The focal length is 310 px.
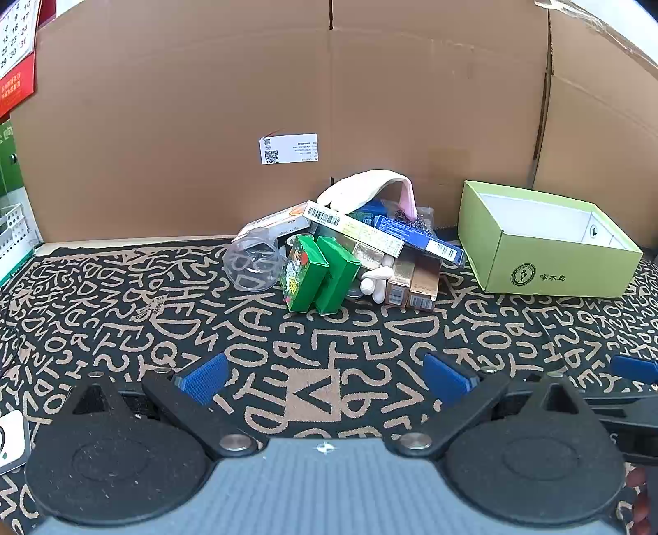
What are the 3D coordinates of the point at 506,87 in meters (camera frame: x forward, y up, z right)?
(0.323, 0.278, 0.256)

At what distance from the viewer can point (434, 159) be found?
0.396 meters

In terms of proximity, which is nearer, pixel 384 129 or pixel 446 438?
pixel 446 438

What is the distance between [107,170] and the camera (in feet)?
1.281

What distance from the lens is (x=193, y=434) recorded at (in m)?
0.064

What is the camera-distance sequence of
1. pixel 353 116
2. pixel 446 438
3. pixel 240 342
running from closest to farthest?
1. pixel 446 438
2. pixel 240 342
3. pixel 353 116

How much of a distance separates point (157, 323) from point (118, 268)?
179 mm

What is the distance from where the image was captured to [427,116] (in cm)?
36.0

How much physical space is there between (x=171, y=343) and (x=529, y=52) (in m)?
0.606

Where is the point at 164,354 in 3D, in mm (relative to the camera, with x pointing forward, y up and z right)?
(270, -74, -162)

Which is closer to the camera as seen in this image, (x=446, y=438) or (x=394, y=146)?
(x=446, y=438)

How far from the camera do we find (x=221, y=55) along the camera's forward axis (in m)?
0.307

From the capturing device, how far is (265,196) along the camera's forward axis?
42.8cm

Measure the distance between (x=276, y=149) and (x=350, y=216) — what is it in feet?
0.464

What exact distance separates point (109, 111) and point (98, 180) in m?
0.124

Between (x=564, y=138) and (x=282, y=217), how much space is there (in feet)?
1.557

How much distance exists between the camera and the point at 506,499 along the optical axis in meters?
0.039

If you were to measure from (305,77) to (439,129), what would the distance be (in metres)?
0.193

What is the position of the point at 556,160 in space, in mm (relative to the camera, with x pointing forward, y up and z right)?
(377, 198, 377)

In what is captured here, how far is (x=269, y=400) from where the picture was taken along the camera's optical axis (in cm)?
23.6

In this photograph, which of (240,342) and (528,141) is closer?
(240,342)

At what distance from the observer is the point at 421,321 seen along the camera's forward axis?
31.4 cm

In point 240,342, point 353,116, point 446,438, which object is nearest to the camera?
point 446,438
